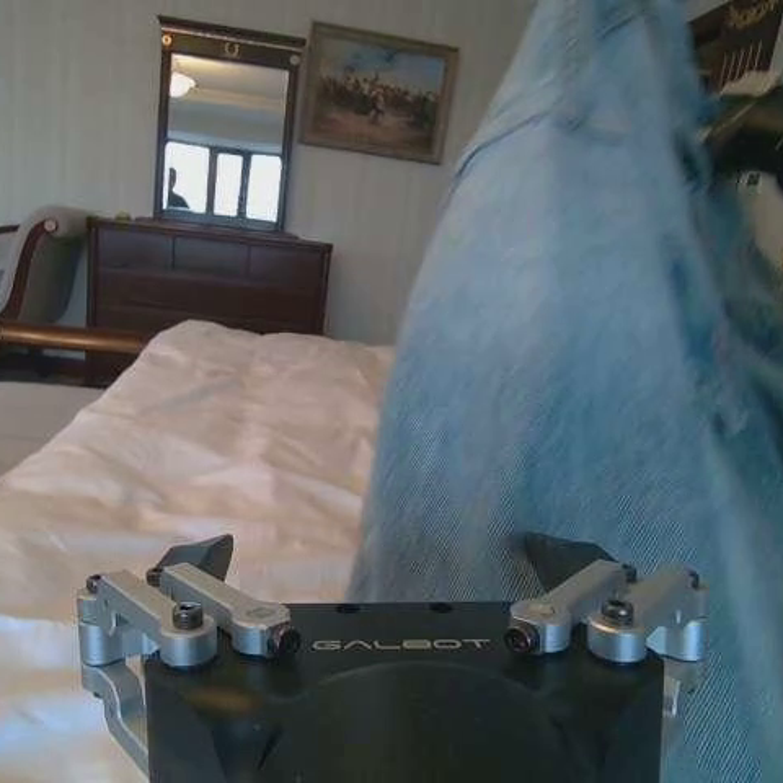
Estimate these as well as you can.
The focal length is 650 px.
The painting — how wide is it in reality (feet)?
2.6 feet.
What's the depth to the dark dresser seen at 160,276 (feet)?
10.1 feet.
